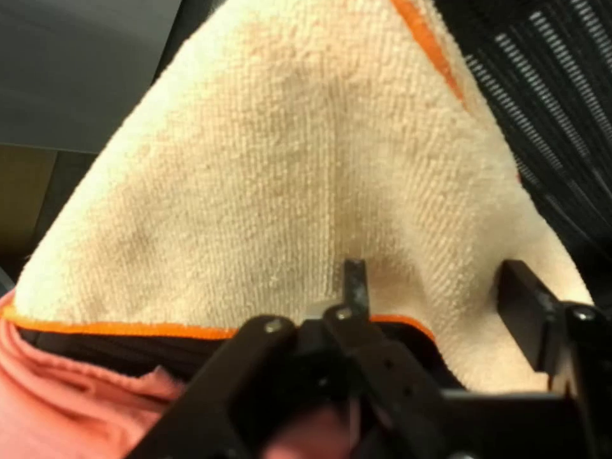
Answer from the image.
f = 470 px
Q1. Estimate the camera's range to the towel near 239,191.
A1. From the lens, the towel near 239,191 is about 0.145 meters away.

Q2. How far is the point at 486,333 from me, looking through this camera?
A2. From where the picture was taken, the point at 486,333 is about 0.164 meters away.

Q3. What's the camera's distance to the point at 73,28?
A3. The picture puts the point at 73,28 at a depth of 1.217 meters.

Q4. how far the towel near 239,191 from the point at 486,333
A4. The direct distance between the towel near 239,191 and the point at 486,333 works out to 0.100 meters.

Q5. Can you tell me which is farther away, the point at 97,338 or the point at 306,442?
A5. Of the point at 97,338 and the point at 306,442, the more remote from the camera is the point at 306,442.

